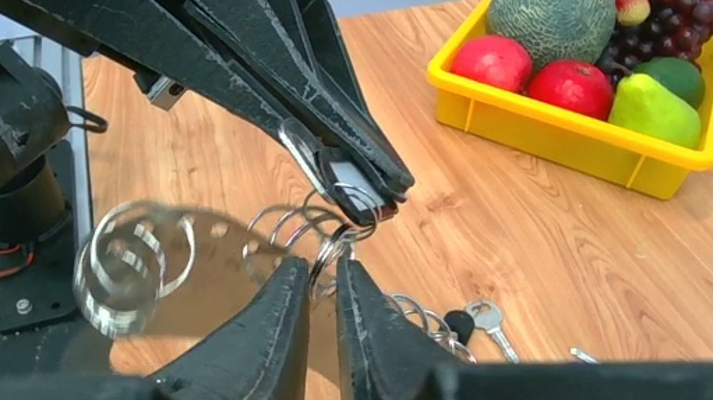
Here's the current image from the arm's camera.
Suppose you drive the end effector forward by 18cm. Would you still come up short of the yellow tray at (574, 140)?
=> yes
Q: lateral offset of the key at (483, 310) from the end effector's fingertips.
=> The lateral shift required before the jaws line up with the key at (483, 310) is 11.9cm to the right.
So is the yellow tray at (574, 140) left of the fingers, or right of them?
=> The yellow tray at (574, 140) lies to the gripper's right.
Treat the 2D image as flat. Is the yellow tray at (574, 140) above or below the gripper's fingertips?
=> In the 2D image, the yellow tray at (574, 140) is above the gripper's fingertips.
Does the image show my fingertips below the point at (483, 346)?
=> No.
